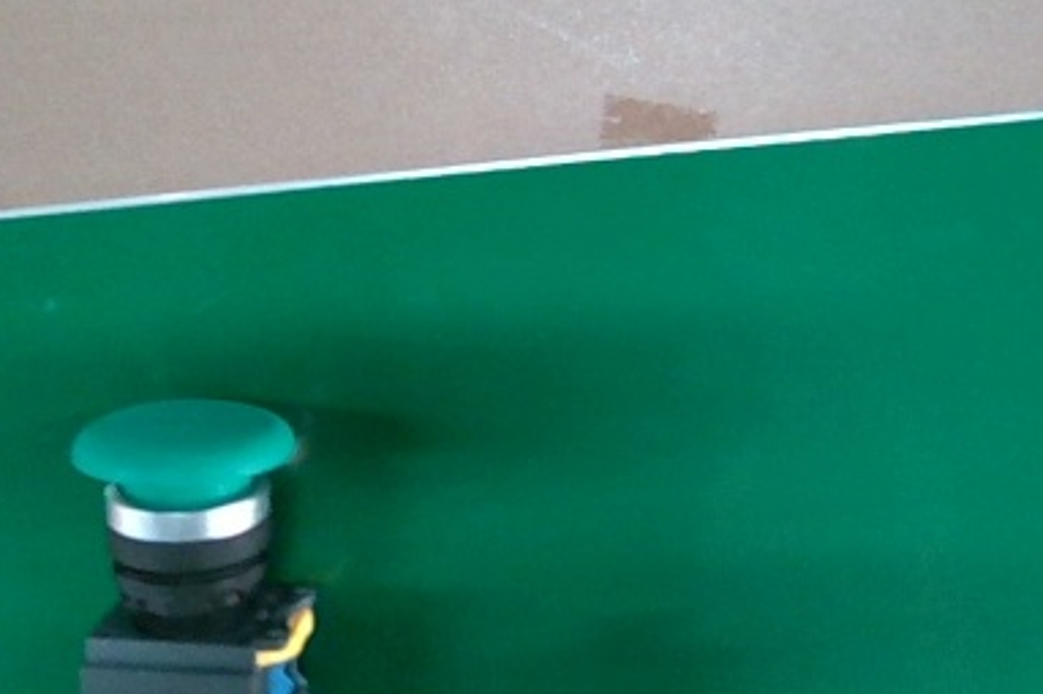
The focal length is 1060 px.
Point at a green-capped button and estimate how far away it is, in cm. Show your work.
Pixel: (170, 455)
Opposite edges: (72, 455), (292, 455)
Span in pixels = 292 - 72 = 220 px
Real span: about 4.2 cm
Distance = focal length * real span / span in pixels = 1060 * 4.2 / 220 = 20.2 cm
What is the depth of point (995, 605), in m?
0.219
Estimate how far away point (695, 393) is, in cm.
21.0
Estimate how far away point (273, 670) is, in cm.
19.6
